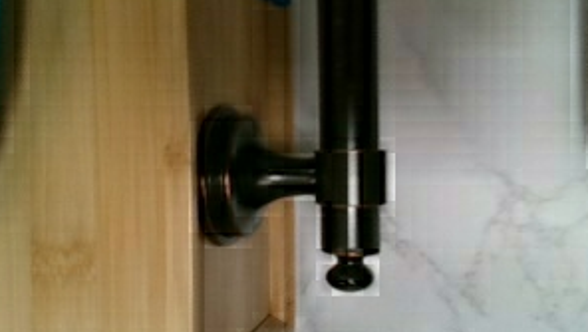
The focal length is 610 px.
Which sits in front relative to the camera, the spot at pixel (x=197, y=323) or the spot at pixel (x=245, y=96)?
[a] the spot at pixel (x=245, y=96) [b] the spot at pixel (x=197, y=323)
b
How much farther into the scene does the spot at pixel (x=300, y=317) lie than the spot at pixel (x=128, y=130)?
[a] 0.275 metres [b] 0.125 metres [c] 0.185 metres [d] 0.409 metres
b
Let me know the depth of the spot at pixel (x=175, y=267).
[a] 0.330 metres [b] 0.609 metres [c] 0.178 metres
c
Can you measure the spot at pixel (x=300, y=317) to the spot at pixel (x=82, y=42)?
[a] 0.177 metres [b] 0.089 metres
a
